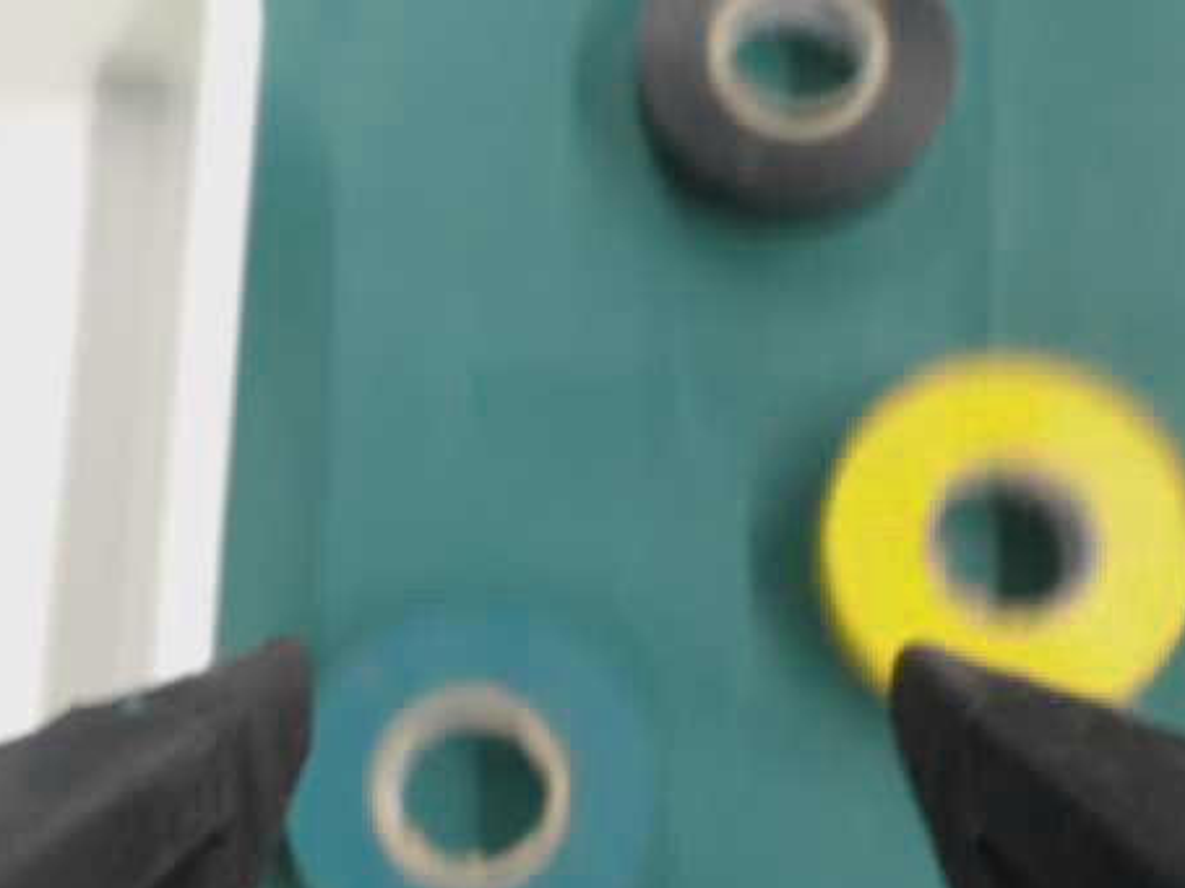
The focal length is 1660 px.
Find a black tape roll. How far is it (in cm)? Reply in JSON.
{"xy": [816, 154], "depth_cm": 34.2}
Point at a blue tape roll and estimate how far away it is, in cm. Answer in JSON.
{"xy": [511, 662], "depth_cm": 33.7}
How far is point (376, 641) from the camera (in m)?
0.339
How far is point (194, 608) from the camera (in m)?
0.301
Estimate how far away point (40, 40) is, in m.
0.353
